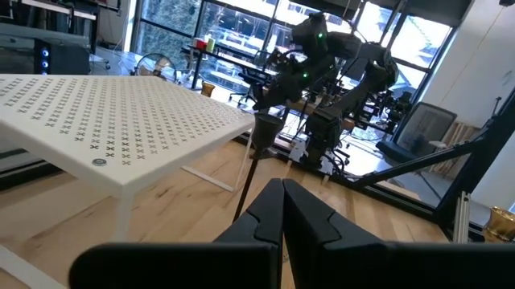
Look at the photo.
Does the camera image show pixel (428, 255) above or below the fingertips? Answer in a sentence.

In the camera image, pixel (428, 255) is below the fingertips.

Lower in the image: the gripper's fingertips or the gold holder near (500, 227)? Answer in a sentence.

In the image, the gold holder near (500, 227) appears lower than the gripper's fingertips.

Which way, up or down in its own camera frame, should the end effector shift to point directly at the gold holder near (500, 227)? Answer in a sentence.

For pointing at the gold holder near (500, 227), the required shift in the wrist image is down.

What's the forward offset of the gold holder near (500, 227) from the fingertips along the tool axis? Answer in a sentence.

Counting only the direction the gripper points, the gold holder near (500, 227) is ahead of the jaw tips by 11.6cm.

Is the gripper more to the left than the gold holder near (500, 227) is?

yes

